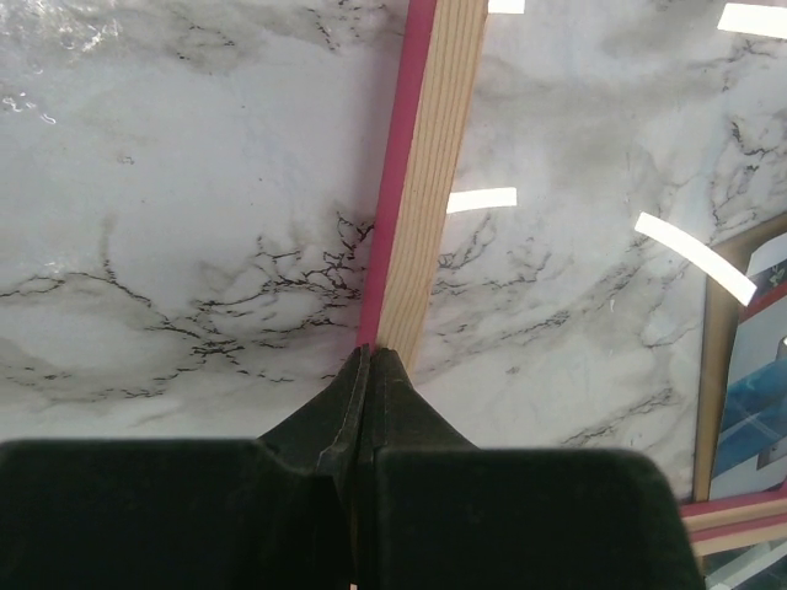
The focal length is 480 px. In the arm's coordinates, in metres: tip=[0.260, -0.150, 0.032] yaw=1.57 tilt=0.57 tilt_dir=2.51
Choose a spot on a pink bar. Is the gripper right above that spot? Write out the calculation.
Pink bar: at (419, 36)
Spot straight below the gripper: (358, 334)
Gap right in the image ≈ 0.019 m
Gap up in the image ≈ 0.090 m
Image right, in the arm's axes = (cos(yaw), sin(yaw)) = (cos(1.57), sin(1.57)) = (0.001, 1.000)
Image up, in the arm's axes = (-sin(yaw), cos(yaw)) = (-1.000, 0.001)
Move = gap right × image right + gap up × image up = 0.019 × (0.001, 1.000) + 0.090 × (-1.000, 0.001) = (-0.090, 0.019) m
New position = tip + move = (0.260, -0.150) + (-0.090, 0.019) = (0.170, -0.131) m
Length of the move = √((-0.090)² + 0.019²) = 0.092 m
Lined up (within 0.02 m)? 0.092 ≥ 0.02, so no
